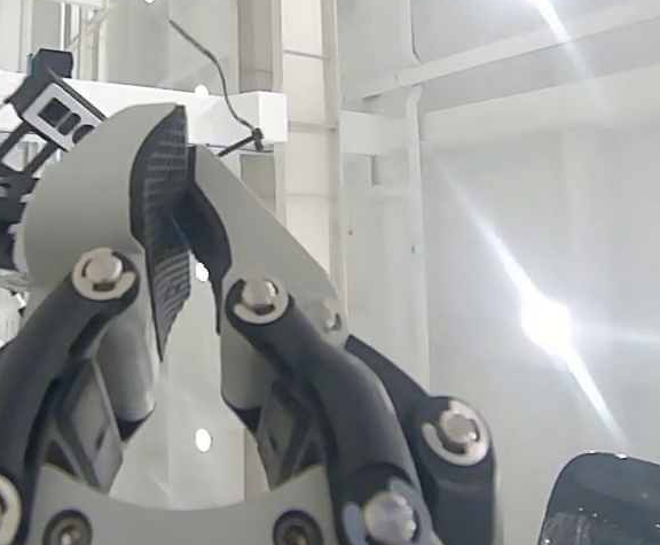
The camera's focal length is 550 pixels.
(1) Estimate the true distance between the spot at x=205, y=32 and the spot at x=401, y=207. Don't use digits.
Solution: two hundred fifty-four centimetres
(2) So is the spot at x=474, y=327 further from the camera than 1000 centimetres, would you say? Yes or no?
Solution: no
(3) The spot at x=431, y=270 and the spot at x=474, y=327: distance? Don't use digits.
Solution: forty-nine centimetres
(4) Find the distance between the spot at x=468, y=142 and the camera. Don't use digits.
Solution: four hundred eighteen centimetres
(5) Which would the camera see as farther away: the spot at x=50, y=488 or the spot at x=401, y=207?
Solution: the spot at x=401, y=207
(6) depth from camera for the spot at x=431, y=270
Don't use digits.
Solution: four hundred fifty-three centimetres
